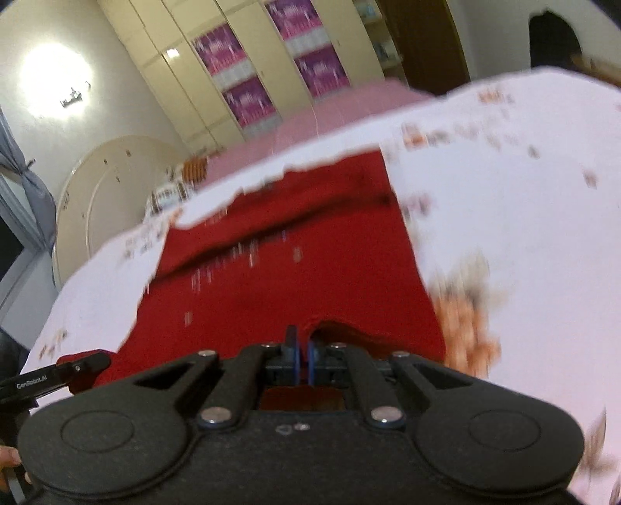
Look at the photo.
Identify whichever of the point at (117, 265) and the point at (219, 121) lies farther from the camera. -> point at (219, 121)
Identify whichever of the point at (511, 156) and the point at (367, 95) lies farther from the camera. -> point at (367, 95)
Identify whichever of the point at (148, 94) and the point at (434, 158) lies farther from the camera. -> point at (148, 94)
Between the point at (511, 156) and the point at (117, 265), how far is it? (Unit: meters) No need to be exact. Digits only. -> 0.9
